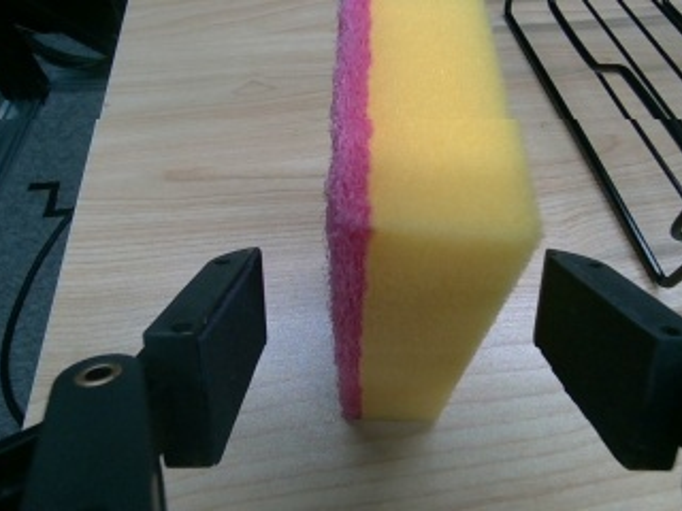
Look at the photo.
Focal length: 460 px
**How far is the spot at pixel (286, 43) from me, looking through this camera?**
About 26 cm

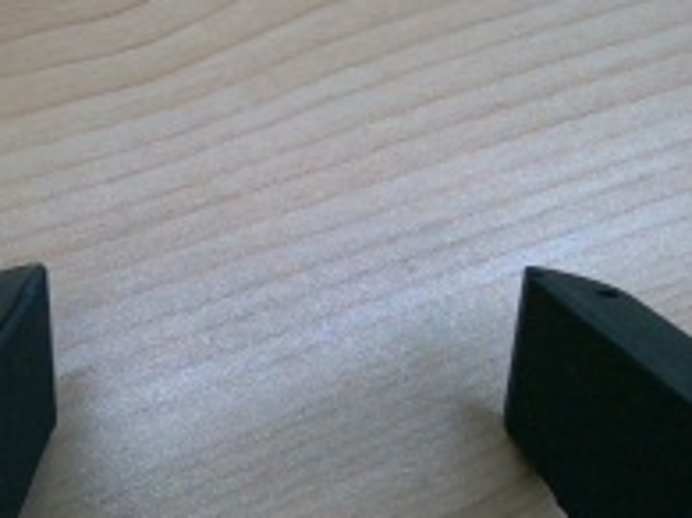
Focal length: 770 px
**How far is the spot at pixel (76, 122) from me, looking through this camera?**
About 13 cm

